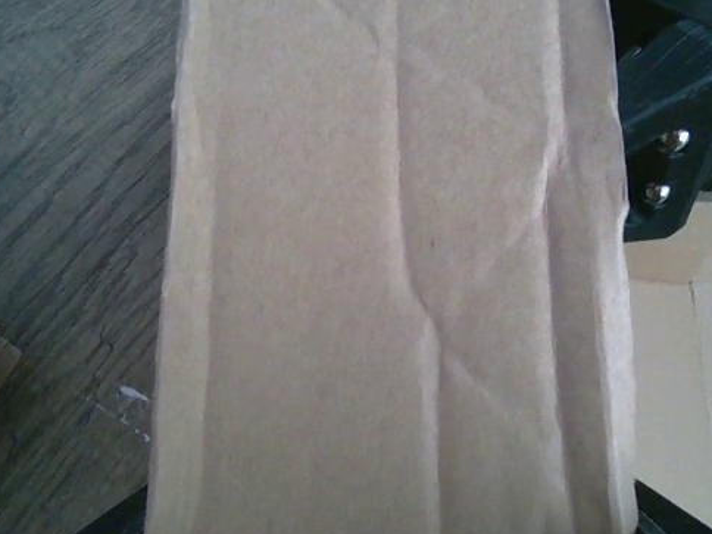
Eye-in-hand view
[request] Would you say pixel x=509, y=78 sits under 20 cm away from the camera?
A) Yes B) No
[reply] A) Yes
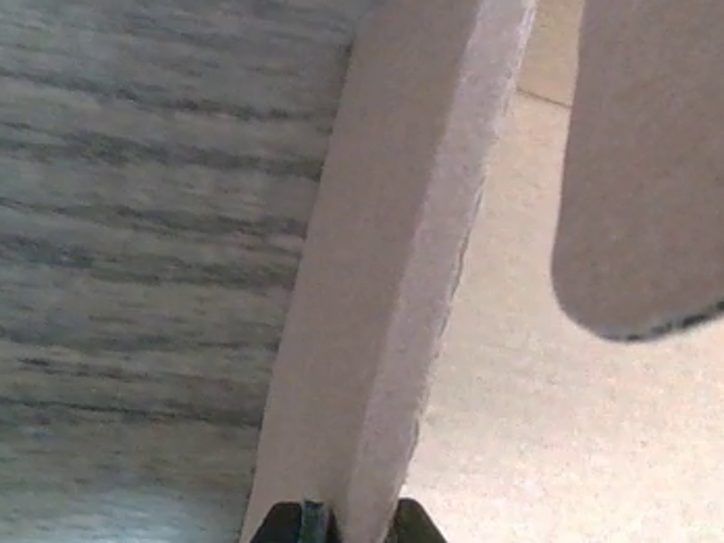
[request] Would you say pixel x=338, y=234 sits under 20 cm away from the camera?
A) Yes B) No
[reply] A) Yes
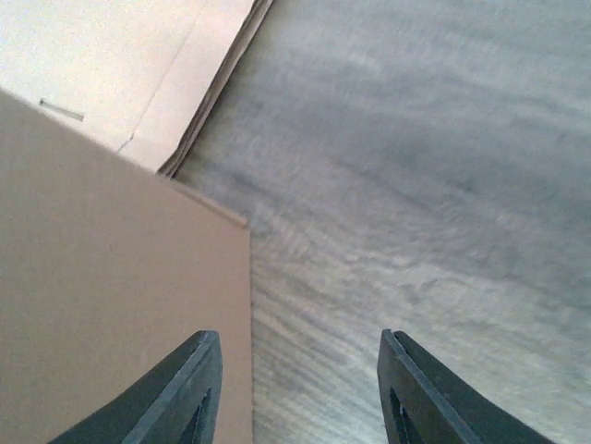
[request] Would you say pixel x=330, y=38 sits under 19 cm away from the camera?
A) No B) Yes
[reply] A) No
